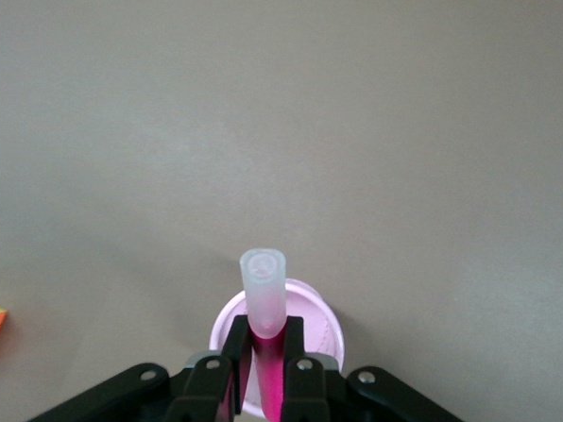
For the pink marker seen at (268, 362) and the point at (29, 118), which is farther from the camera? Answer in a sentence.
Of the two, the pink marker seen at (268, 362) and the point at (29, 118), the farther is the point at (29, 118).
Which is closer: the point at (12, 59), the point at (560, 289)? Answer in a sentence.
The nearer to the camera, of the point at (12, 59) and the point at (560, 289), is the point at (560, 289).
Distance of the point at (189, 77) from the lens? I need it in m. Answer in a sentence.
Looking through the camera, the point at (189, 77) is about 0.372 m away.
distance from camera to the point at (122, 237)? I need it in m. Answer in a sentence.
Relative to the camera, the point at (122, 237) sits at a depth of 0.358 m.
